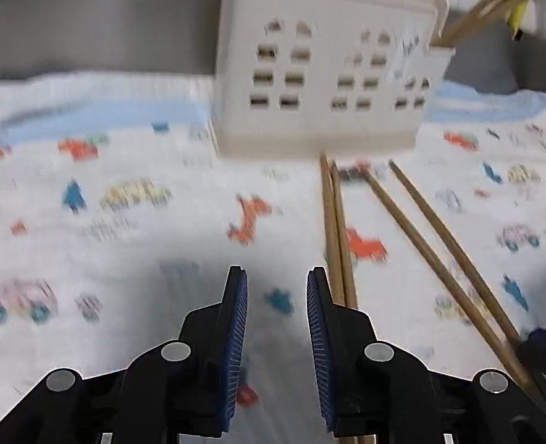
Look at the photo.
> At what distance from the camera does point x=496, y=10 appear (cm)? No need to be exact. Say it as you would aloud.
twenty-two centimetres
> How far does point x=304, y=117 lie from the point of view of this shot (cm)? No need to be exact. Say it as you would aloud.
twenty-eight centimetres
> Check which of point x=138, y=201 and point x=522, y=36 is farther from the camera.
point x=522, y=36
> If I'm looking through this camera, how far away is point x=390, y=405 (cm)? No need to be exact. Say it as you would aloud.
seven centimetres
